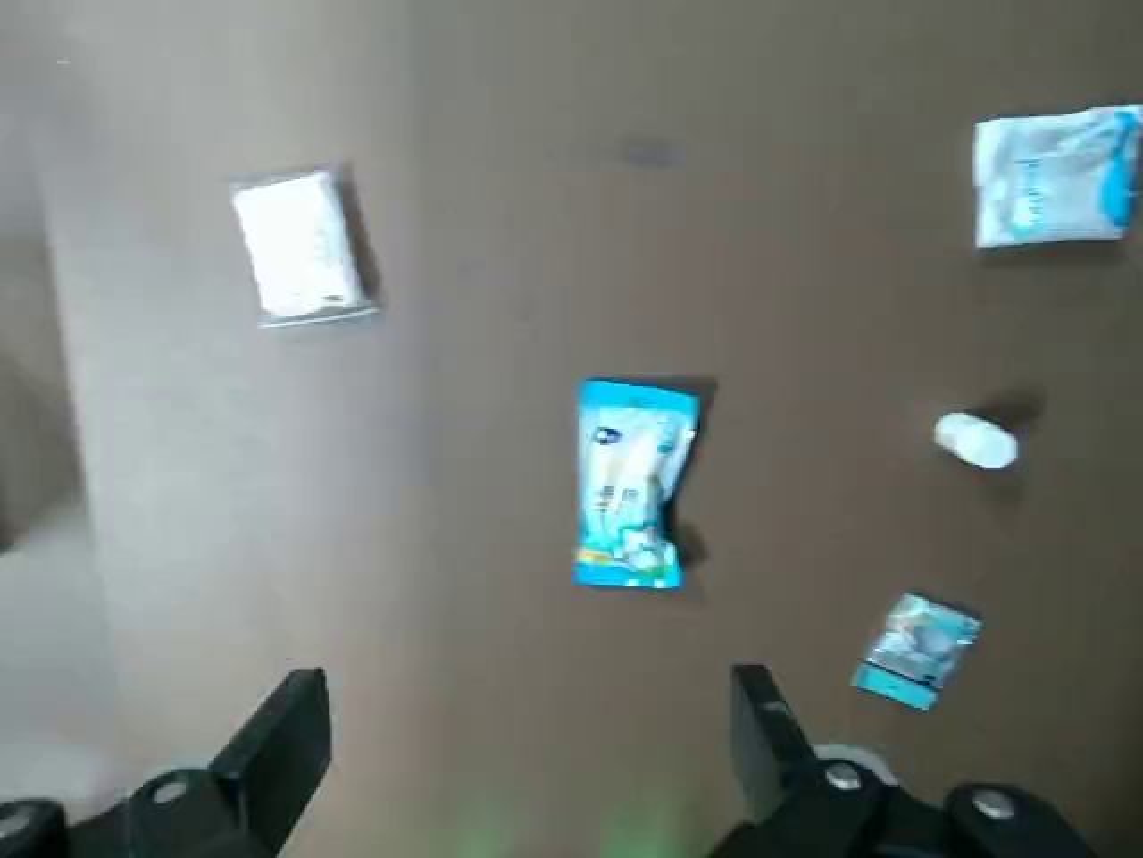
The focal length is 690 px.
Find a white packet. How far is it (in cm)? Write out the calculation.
Position in the image: (1054, 177)
Edges: (1054, 116), (1063, 239)
Size in the image = √((1063 − 1054)² + (239 − 116)²) = 123 px
Actual size ≈ 8.7 cm
Distance = focal length × actual size ÷ size in the image = 690 × 8.7 ÷ 123 = 48.8 cm
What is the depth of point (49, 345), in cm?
56.5
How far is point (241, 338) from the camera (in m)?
0.559
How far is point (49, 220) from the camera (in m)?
0.540
